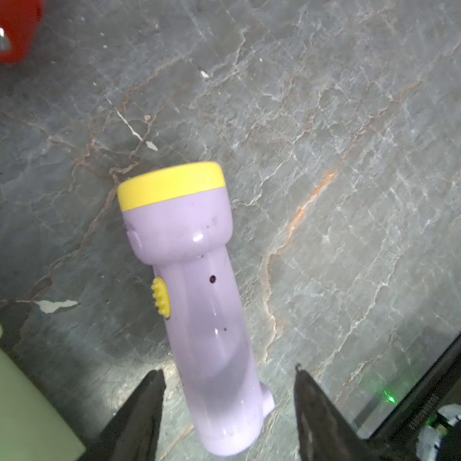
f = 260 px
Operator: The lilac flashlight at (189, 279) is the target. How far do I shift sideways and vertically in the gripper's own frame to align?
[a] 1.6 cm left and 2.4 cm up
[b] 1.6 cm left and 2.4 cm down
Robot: a
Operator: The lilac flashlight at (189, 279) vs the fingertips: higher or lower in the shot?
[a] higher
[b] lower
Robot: a
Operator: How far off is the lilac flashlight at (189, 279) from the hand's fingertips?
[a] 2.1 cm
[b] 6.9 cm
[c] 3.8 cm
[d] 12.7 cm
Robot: c
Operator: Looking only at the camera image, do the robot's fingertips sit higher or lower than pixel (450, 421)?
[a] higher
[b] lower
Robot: a
